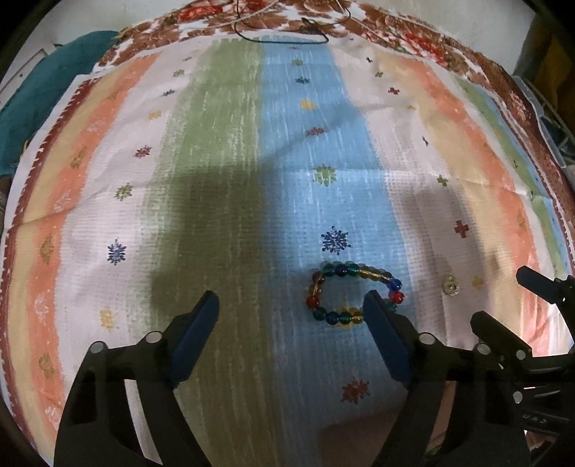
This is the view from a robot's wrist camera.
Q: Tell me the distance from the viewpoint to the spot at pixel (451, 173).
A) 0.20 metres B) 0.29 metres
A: A
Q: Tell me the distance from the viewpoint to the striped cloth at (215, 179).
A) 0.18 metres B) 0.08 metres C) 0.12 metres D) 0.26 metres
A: A
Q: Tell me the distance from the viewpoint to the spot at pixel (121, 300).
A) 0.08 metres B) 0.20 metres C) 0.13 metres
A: C
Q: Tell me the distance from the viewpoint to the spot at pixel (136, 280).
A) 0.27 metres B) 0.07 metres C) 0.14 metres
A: C
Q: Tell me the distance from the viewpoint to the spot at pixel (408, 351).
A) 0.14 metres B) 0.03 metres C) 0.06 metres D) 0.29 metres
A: C
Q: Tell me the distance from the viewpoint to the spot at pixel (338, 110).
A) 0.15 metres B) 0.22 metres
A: B
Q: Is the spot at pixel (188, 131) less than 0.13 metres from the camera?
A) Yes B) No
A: B
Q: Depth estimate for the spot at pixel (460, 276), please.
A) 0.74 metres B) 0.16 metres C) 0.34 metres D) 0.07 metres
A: B
